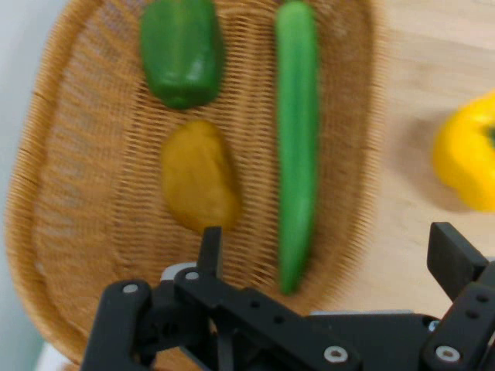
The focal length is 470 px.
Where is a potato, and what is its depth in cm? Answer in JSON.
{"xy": [199, 177], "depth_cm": 33.3}
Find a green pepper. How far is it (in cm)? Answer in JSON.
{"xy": [180, 49], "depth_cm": 34.3}
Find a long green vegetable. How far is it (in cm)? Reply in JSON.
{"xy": [298, 139], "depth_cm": 34.6}
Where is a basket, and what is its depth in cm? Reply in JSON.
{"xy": [85, 193], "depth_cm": 37.1}
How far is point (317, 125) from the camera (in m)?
0.35
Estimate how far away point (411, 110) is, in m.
0.38
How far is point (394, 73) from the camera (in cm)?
38.9
